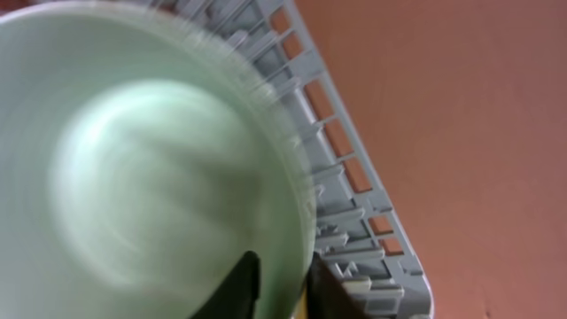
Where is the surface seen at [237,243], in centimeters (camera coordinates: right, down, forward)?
(-2.1, 4.1, 13.9)

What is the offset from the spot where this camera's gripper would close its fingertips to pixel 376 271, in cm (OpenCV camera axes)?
(13.2, 12.1, 30.0)

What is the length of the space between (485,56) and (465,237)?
0.834 feet

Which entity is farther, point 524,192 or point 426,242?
point 426,242

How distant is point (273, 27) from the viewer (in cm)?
34.9

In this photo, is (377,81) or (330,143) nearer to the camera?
(330,143)

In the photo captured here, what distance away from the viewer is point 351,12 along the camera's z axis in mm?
401

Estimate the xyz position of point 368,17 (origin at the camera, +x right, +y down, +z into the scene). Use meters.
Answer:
(0.122, -0.196, 0.394)

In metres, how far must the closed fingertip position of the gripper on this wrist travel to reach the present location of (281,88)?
0.29

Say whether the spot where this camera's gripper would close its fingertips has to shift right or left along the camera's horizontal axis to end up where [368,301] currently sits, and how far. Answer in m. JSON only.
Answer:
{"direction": "right", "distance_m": 0.111}

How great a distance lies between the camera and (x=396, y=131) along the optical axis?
41.8 cm

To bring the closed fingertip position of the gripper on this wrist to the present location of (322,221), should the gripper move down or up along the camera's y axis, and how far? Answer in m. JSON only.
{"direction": "down", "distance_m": 0.046}

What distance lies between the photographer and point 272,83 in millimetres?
369

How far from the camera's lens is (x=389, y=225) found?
367 mm

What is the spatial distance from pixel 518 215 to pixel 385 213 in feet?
0.64

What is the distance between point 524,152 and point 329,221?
0.26 m

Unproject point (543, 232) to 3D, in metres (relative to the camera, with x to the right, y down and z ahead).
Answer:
(0.354, 0.099, 0.383)

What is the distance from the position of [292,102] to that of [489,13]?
25.8cm

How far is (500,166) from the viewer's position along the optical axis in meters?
0.38

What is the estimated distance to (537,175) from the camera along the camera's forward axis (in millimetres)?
366

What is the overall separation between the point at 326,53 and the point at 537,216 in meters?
0.36

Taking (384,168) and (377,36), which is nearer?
(377,36)

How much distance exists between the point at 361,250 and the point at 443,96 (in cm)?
23.4

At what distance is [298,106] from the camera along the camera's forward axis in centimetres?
36.2

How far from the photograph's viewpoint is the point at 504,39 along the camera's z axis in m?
0.34
